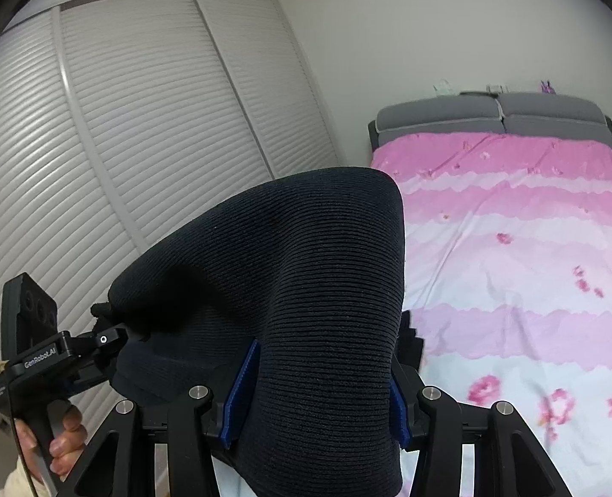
[request] Does the camera see the spot at pixel <386, 230> from a shorter distance than the spot at pixel <384, 431>?
A: Yes
B: No
[reply] B
[request] Figure out whether the spot at pixel <260, 311> or the spot at pixel <297, 434> is nearer the camera.
A: the spot at pixel <260, 311>
B: the spot at pixel <297, 434>
[reply] B
[request] Please identify which of the spot at pixel <325, 449> and the spot at pixel <109, 209> is nearest the camera.
A: the spot at pixel <109, 209>
B: the spot at pixel <325, 449>
[reply] B
[request] Please report the distance between the lens and the spot at pixel <256, 415>.
A: 14.3cm
B: 7.9cm
[reply] B
